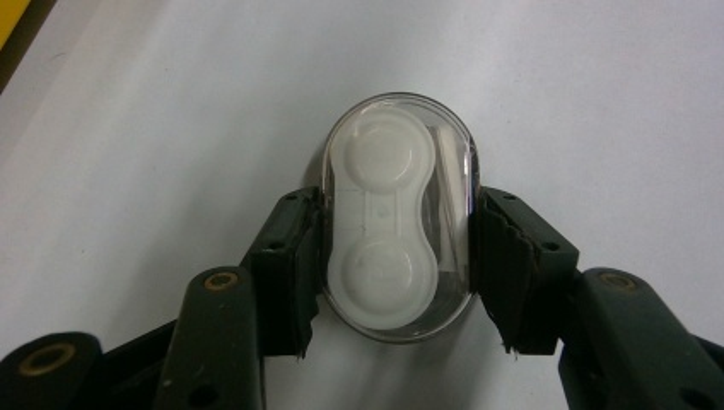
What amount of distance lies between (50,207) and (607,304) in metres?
0.150

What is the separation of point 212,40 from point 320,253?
84 millimetres

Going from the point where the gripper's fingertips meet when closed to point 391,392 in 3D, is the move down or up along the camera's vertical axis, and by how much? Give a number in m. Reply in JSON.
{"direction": "down", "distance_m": 0.044}

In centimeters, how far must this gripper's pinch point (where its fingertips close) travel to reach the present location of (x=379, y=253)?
3.3

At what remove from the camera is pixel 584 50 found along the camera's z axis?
115 mm

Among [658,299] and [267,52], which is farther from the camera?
[267,52]

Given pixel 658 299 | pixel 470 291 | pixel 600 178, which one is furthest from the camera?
pixel 600 178

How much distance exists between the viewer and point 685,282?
0.339 feet

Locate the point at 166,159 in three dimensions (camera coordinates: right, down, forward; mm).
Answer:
(-62, -14, 116)

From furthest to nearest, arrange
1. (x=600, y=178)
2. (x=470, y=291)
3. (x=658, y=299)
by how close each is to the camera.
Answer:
(x=600, y=178)
(x=470, y=291)
(x=658, y=299)

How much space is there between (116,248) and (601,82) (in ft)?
0.517

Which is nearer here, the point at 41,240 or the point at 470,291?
the point at 470,291

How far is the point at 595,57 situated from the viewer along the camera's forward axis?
0.376 ft

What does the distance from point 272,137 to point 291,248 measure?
0.056 meters

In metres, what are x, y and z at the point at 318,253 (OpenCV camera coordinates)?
(-0.010, 0.011, 0.088)

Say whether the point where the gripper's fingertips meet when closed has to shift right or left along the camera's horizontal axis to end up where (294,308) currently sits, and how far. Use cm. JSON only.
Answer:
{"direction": "left", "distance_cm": 2.3}

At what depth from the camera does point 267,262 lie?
0.228 feet

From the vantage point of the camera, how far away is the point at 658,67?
0.371 feet

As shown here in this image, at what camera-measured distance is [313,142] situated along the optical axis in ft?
0.377

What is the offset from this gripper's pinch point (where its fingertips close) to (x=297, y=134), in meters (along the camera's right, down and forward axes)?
(-0.030, -0.030, 0.002)

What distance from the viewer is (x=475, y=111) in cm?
11.4

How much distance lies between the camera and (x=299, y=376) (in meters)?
0.105

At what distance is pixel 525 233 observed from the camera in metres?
0.072

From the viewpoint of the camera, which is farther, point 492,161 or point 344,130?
point 492,161

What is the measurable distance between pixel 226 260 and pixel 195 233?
13 mm

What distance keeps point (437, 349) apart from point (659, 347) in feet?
0.195

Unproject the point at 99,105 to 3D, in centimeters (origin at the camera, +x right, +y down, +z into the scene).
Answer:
(-8.6, -3.3, 12.0)
